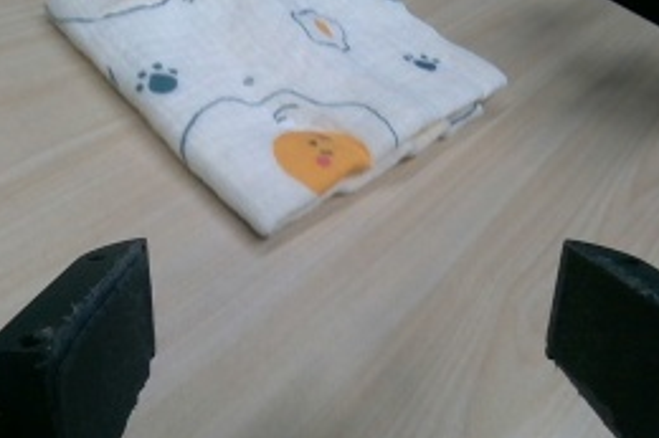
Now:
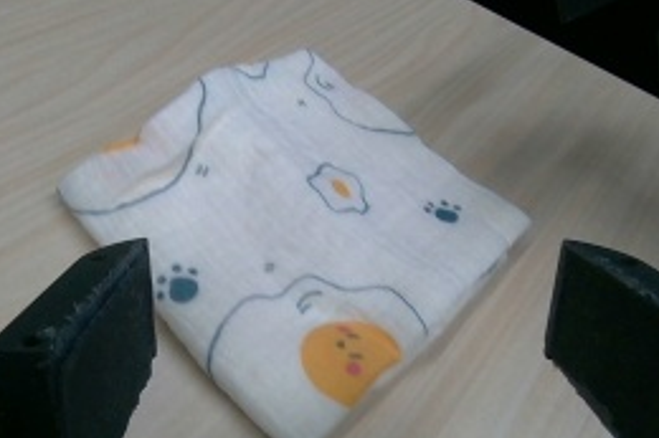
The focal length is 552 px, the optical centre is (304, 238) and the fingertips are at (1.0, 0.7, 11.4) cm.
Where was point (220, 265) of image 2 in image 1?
[200, 70]
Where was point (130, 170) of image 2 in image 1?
out of view
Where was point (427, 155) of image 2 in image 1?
[410, 19]
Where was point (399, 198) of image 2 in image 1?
[379, 46]
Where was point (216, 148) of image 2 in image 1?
out of view
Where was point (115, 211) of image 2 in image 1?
[101, 20]
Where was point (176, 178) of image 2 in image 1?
[163, 0]
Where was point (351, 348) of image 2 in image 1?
[322, 146]
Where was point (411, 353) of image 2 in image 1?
[381, 163]
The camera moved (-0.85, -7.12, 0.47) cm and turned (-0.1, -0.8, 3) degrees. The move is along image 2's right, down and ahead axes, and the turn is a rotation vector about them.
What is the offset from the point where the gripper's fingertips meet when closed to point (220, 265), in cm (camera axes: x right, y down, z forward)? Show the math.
In image 1: (200, 70)
Lens distortion: small
With the camera's turn undone = (200, 70) rotated by (0.1, 0.8, -3) degrees = (199, 75)
Shift in y = 75 − 265 = -190 px
Pixels from centre = 75 − 238 = -163 px
Depth = (focal length × move down − pixels from centre × move ahead) / shift = (552 × (-7.12) − (-163) × 0.47) / (-190) = (-3930.24 − (-76.61)) / (-190) = -3853.63 / (-190) = 20.3 cm
Right of the camera = (x − centre x) × depth / focal length = (220 − 304) × 20.3 / 552 = -3.1 cm
Down from the camera = (y − centre y) × depth / focal length = (265 − 238) × 20.3 / 552 = 1.0 cm
From the fingertips = (right, down, depth) − fingertips = (-3.1, 1.0, 20.3) − (1.0, 0.7, 11.4) = (-4.1, 0.3, 8.9) cm
Is that point where the fingertips would close? no
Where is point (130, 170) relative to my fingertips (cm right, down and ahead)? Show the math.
In image 1: out of view, so can't triangulate
Depth by eye ≈ 21.6 cm
Right of the camera = (x − centre x) × depth / focal length = (130 − 304) × 21.6 / 552 = -6.8 cm
Down from the camera = (y − centre y) × depth / focal length = (170 − 238) × 21.6 / 552 = -2.7 cm
From the fingertips = (right, down, depth) − fingertips = (-6.8, -2.7, 21.6) − (1.0, 0.7, 11.4) = (-7.8, -3.4, 10.2) cm
Is that point where the fingertips would close? no
